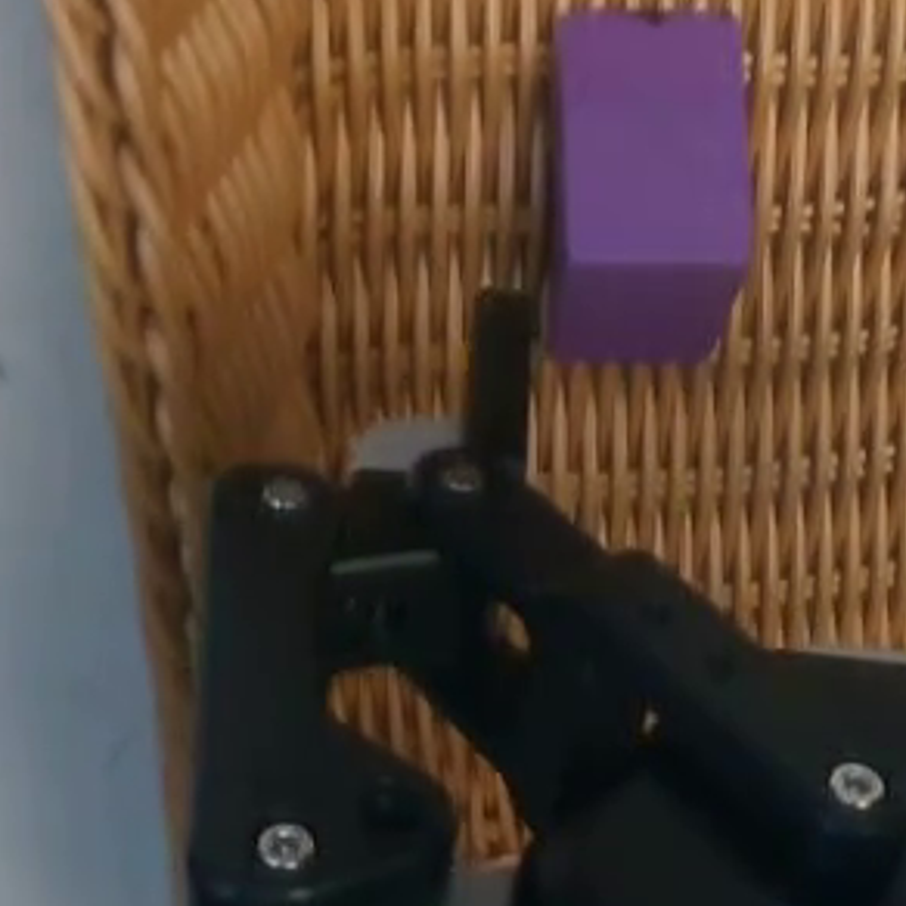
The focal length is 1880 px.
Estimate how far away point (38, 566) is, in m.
0.36
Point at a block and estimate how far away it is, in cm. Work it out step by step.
Position in the image: (653, 175)
Endpoints: (648, 360), (655, 15)
Span in the image = sqrt((655 - 648)^2 + (360 - 15)^2) = 345 px
True span ≈ 5.7 cm
Depth = focal length * true span / span in the image = 1880 * 5.7 / 345 = 31.1 cm
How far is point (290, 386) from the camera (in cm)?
32.2
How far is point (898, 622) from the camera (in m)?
0.38
